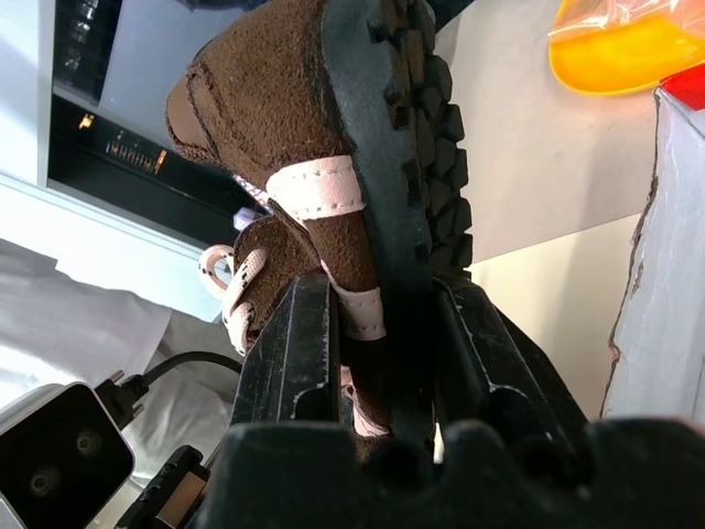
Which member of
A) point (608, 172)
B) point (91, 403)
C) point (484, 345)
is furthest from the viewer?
point (608, 172)

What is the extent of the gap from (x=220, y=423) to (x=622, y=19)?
786 mm

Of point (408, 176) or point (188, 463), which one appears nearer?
point (408, 176)

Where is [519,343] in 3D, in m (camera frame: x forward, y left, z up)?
(0.071, -0.028, -0.013)

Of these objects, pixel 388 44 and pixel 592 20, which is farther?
pixel 592 20

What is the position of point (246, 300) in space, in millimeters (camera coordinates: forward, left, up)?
(109, 25, -9)

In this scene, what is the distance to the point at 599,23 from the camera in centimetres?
30.8

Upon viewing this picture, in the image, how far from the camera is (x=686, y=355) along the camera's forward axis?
7.09 inches

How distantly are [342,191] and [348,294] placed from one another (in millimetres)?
19

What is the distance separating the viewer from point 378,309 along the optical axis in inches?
3.24

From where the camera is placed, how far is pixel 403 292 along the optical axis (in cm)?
8.2

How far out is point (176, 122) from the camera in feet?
0.294

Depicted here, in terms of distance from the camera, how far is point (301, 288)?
0.288 ft

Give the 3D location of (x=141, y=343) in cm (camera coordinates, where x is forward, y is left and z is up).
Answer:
(84.1, 40.0, -15.5)

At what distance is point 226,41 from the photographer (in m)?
0.080

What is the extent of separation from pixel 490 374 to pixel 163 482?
0.138 meters

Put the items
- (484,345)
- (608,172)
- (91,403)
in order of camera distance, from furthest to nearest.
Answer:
(608,172) → (91,403) → (484,345)

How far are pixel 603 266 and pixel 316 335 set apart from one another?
9.79 inches

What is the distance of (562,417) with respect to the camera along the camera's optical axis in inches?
2.50

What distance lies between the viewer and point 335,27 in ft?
0.246

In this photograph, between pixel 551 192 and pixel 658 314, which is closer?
pixel 658 314

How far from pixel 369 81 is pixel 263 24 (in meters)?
0.022

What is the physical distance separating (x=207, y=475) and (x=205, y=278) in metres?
0.081
